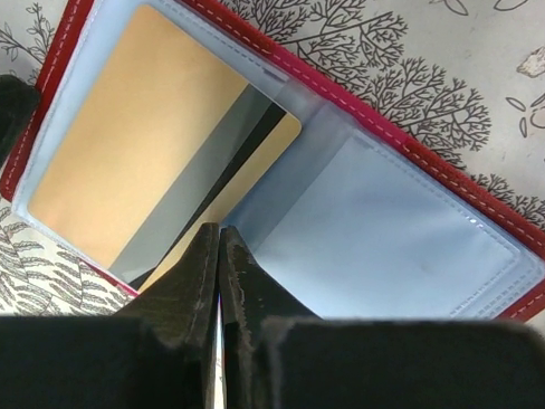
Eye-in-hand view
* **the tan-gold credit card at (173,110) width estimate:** 4.6 centimeters
